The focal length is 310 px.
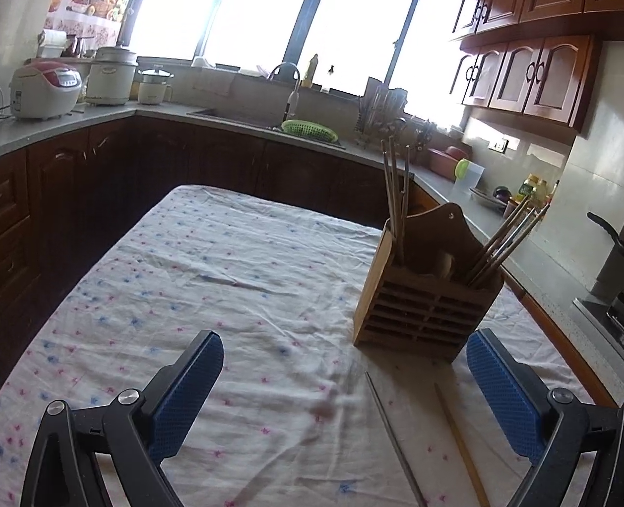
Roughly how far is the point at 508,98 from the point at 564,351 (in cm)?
120.0

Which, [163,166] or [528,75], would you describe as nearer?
[528,75]

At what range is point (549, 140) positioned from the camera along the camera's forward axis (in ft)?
3.558

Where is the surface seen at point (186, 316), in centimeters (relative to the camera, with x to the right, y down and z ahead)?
(-14.2, 7.1, 31.9)

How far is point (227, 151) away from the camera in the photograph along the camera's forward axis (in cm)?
130.8

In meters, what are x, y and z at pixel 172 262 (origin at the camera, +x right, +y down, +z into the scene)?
(-0.194, 0.013, 0.394)

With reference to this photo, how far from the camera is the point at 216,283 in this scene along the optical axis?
386 mm

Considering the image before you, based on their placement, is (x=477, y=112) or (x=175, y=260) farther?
(x=477, y=112)

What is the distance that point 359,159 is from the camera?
134.1 cm

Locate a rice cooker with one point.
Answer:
(46, 89)

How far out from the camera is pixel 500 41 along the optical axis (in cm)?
109.1

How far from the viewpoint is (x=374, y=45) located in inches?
65.83

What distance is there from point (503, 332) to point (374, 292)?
306mm

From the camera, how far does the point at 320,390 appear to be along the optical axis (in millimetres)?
281

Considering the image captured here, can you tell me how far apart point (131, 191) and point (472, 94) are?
1.932m

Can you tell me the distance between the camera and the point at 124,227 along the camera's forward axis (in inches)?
55.67

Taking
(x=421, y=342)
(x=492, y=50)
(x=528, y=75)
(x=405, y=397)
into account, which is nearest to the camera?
(x=405, y=397)

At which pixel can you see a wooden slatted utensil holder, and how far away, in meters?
[426,302], 0.318 meters

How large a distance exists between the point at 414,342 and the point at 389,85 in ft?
6.456
